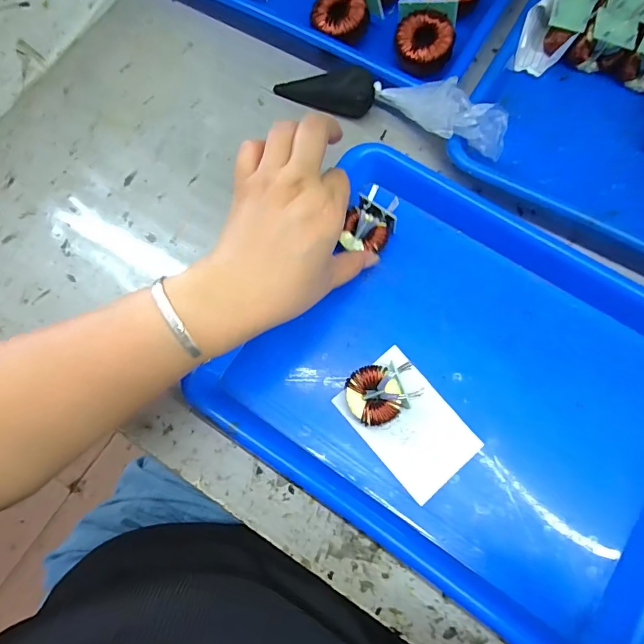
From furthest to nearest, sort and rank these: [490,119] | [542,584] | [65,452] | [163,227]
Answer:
[163,227]
[490,119]
[542,584]
[65,452]

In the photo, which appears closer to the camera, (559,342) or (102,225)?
(559,342)

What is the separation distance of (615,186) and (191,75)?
0.39m

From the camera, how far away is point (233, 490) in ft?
1.00

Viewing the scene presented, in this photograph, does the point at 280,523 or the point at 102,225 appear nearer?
the point at 280,523

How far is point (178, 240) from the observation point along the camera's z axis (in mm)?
358

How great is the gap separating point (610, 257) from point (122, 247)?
40.1cm

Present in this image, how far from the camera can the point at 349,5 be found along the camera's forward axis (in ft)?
1.25

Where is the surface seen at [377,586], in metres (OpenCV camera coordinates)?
(0.037, 0.176, 0.287)

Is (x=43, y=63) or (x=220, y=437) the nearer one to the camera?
(x=220, y=437)

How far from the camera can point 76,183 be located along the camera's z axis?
0.38m

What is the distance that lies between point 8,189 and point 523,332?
17.63 inches

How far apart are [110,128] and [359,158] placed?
0.23 meters

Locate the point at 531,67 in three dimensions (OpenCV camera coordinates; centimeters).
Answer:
(19.0, -23.1, 39.2)

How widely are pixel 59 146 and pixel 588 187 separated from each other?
46.2 cm

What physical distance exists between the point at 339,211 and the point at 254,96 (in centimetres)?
20.4

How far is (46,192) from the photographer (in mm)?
375

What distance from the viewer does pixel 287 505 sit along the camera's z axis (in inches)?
11.92

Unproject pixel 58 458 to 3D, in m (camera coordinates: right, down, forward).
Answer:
(-0.150, 0.078, 0.246)

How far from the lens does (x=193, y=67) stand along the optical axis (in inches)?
15.96

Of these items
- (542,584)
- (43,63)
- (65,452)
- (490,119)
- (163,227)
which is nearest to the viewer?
(65,452)

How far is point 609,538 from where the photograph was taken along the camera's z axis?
286 mm

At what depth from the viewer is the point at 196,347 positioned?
0.776 ft
